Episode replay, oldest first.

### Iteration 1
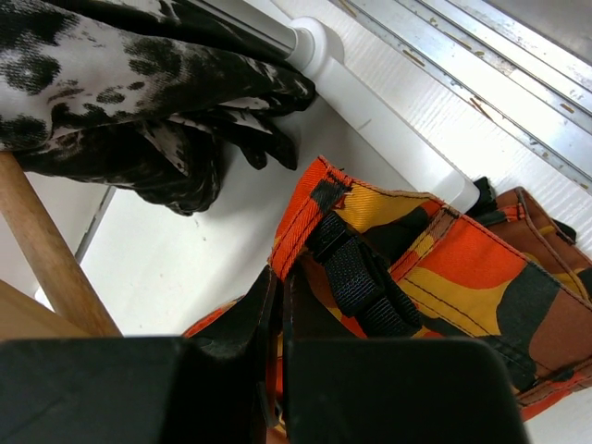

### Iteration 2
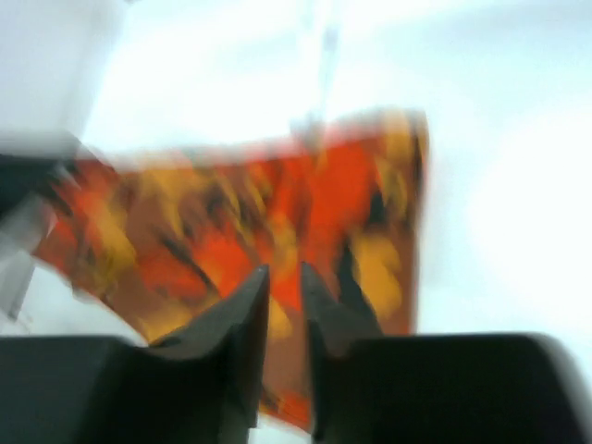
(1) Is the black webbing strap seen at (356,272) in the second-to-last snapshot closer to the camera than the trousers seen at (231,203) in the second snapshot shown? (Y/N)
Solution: Y
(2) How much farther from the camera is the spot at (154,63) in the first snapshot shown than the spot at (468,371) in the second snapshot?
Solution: 14.2 cm
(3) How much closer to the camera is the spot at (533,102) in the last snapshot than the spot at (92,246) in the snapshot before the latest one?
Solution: 24.3 cm
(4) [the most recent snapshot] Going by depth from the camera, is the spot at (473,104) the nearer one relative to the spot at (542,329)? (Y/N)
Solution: N
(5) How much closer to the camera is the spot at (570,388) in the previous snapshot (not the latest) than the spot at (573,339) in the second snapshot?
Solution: 6.5 cm
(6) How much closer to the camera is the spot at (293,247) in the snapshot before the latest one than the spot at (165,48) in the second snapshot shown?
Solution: 50.1 cm
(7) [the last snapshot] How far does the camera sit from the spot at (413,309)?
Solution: 30.5 cm
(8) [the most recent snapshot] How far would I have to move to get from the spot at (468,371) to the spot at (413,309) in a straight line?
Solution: 29.1 cm
